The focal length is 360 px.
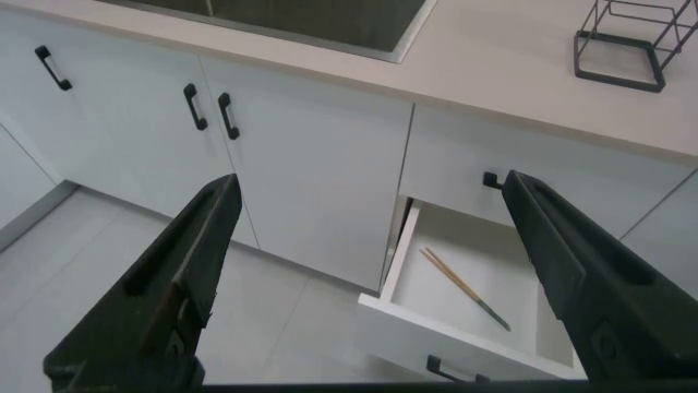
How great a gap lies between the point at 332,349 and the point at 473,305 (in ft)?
1.569

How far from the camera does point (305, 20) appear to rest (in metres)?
0.663

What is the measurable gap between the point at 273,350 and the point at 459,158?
2.584ft

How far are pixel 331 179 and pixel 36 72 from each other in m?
0.771

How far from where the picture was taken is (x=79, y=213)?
133.4cm

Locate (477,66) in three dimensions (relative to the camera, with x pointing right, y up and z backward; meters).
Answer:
(0.221, 0.220, -0.589)

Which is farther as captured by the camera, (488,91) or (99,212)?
(99,212)

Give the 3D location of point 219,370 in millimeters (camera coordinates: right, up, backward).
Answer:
(-352, -487, -1011)

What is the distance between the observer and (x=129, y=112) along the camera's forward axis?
0.843 meters

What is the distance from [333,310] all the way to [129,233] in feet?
2.589

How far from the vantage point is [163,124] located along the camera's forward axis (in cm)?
83.0

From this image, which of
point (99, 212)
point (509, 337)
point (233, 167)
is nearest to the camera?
point (509, 337)

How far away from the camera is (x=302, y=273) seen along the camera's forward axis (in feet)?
3.915

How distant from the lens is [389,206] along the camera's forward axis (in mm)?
753

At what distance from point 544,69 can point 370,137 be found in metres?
0.308

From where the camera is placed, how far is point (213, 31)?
2.076ft

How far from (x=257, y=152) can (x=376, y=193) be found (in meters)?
0.272

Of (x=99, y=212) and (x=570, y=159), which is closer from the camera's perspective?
(x=570, y=159)

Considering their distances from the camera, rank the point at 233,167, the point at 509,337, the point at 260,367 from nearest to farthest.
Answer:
the point at 509,337, the point at 233,167, the point at 260,367

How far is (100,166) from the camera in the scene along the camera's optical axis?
1.113 meters

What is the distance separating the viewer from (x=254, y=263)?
3.985 feet

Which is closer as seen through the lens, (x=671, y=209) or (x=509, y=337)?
(x=671, y=209)

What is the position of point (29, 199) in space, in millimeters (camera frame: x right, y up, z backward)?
(-1088, -1, -1236)
